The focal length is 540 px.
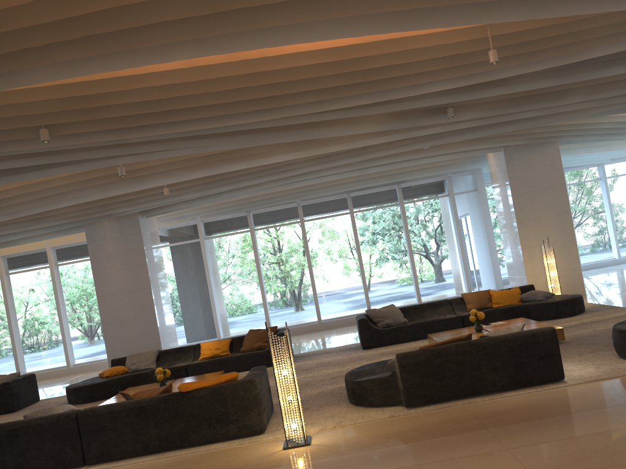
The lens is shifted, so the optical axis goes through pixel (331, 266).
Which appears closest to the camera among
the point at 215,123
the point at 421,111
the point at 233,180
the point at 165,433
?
the point at 165,433

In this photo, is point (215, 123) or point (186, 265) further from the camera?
point (186, 265)

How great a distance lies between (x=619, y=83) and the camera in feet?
27.7

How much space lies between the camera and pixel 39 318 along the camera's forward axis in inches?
585

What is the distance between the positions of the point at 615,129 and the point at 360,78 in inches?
366

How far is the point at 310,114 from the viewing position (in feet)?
22.9

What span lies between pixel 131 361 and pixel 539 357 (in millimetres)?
7611

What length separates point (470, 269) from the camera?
14.8 metres

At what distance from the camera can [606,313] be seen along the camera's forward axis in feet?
30.0

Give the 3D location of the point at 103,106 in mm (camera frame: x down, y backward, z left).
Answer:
(-1766, -6006, 2535)

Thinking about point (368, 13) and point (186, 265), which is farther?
point (186, 265)

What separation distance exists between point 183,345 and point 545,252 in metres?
9.51

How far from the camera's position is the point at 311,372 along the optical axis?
8570mm

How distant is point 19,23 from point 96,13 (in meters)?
0.55

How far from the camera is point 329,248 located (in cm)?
1486

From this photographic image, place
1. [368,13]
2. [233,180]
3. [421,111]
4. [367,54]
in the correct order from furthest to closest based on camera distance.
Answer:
1. [233,180]
2. [421,111]
3. [367,54]
4. [368,13]

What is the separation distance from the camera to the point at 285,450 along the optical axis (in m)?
5.00

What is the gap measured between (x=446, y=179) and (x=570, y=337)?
7.81 m

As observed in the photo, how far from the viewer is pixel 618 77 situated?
8358 millimetres

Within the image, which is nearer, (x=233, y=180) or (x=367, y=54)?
(x=367, y=54)

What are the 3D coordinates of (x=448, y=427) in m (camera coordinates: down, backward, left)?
(1.44, -4.82, -1.04)

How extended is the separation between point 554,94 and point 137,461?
25.3 feet

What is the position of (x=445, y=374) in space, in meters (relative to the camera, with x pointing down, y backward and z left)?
(1.11, -5.53, -1.16)
